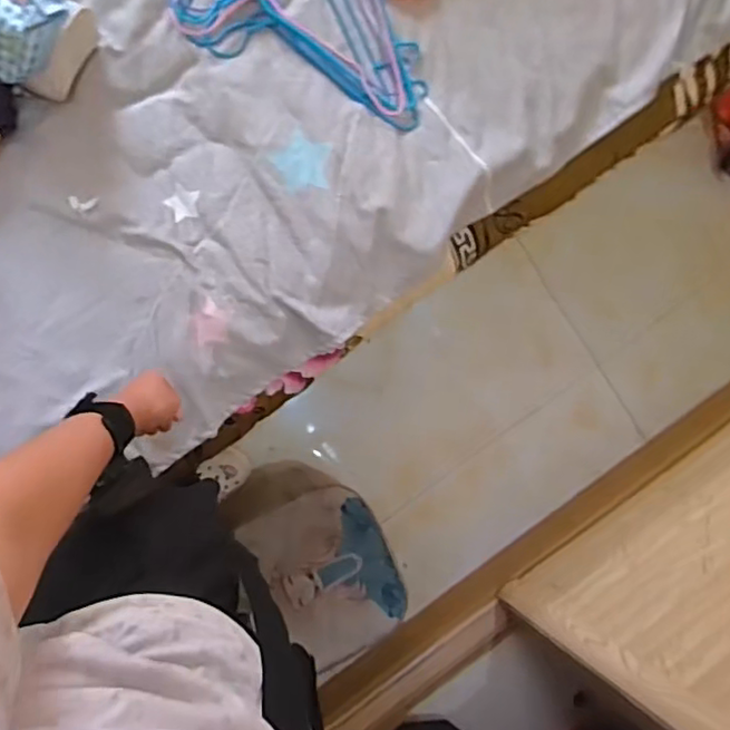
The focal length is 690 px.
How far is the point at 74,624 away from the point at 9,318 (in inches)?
18.84

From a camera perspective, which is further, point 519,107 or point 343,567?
point 343,567

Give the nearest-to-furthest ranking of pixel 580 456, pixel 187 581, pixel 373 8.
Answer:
pixel 187 581 → pixel 373 8 → pixel 580 456

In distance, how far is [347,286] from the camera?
0.864 metres

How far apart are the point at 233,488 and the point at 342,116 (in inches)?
25.44

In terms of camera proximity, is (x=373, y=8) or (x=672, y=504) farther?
(x=672, y=504)

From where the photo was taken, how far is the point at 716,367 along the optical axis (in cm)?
149.6

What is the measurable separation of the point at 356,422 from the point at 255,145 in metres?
0.613

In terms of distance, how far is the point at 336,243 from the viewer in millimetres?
854

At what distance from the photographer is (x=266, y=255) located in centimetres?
83.2

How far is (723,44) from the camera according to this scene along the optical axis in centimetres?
97.2

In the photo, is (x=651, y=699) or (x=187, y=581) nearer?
(x=187, y=581)

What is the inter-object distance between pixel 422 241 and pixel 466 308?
512 millimetres

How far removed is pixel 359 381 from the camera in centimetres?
131.0

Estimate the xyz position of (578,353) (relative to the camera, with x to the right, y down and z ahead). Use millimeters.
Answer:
(404, -16, 1458)

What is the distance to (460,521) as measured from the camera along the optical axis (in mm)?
1364

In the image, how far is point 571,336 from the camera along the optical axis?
4.774 feet

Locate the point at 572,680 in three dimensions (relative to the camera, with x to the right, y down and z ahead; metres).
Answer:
(0.367, 0.583, 1.323)

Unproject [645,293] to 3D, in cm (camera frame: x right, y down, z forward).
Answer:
(52.7, -13.2, 147.1)

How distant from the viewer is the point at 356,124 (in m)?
0.858

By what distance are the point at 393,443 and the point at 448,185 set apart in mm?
583

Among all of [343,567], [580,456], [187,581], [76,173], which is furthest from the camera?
[580,456]

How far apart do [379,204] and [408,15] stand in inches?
9.10
